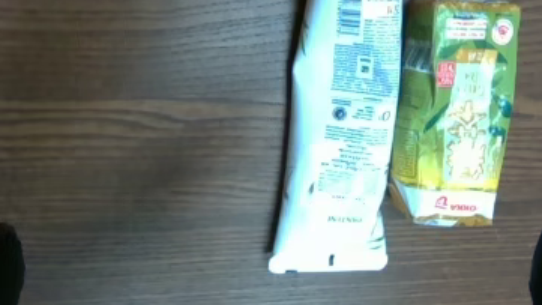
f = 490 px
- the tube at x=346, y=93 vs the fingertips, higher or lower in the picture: higher
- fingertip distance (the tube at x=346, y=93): 18.2 centimeters
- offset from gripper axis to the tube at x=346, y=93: right by 4.3 centimeters / down by 5.4 centimeters
